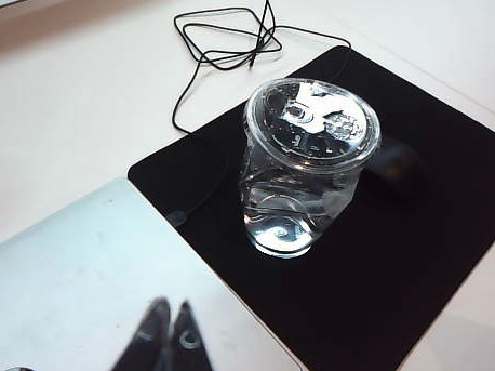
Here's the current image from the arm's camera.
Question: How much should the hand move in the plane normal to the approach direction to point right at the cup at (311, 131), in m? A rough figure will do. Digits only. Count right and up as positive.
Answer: [0.07, -0.09]

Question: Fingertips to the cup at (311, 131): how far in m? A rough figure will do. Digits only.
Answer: 0.26

